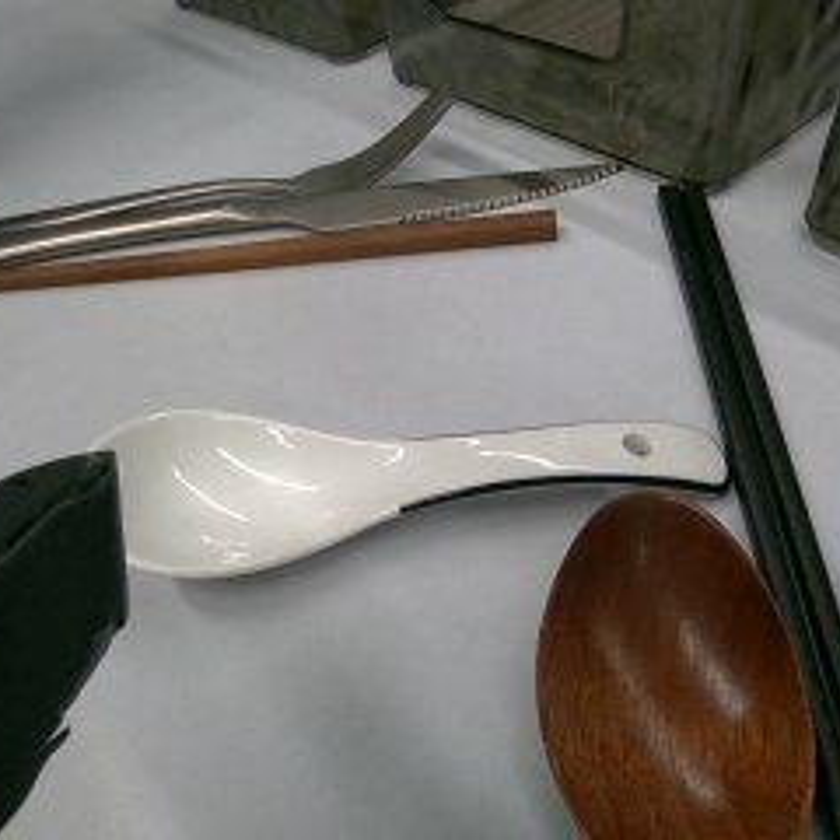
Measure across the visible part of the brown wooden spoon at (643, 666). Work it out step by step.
Real size ≈ 4.1 cm
Opposite edges: (537, 666), (796, 666)
Size in the image = 796 - 537 = 259 px
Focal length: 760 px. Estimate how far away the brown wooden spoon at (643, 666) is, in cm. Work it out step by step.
Depth = focal length · real size / size in the image = 760 · 4.1 / 259 = 12.0 cm
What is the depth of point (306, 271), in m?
0.23
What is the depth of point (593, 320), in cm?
19.6
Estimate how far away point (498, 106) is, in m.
0.27
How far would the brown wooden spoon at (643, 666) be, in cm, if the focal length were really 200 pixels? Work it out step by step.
Depth = focal length · real size / size in the image = 200 · 4.1 / 259 = 3.2 cm
